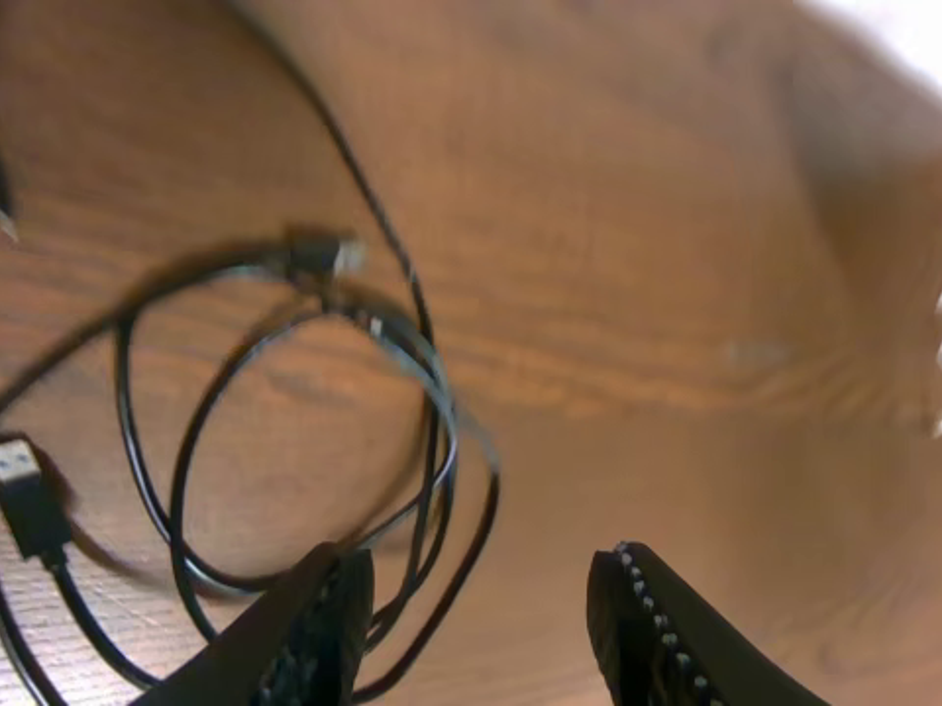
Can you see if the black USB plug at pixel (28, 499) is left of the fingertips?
yep
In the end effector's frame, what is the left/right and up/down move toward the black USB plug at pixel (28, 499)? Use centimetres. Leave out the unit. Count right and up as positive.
[-15.7, -6.9]
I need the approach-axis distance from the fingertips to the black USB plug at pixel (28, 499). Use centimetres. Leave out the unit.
10.2
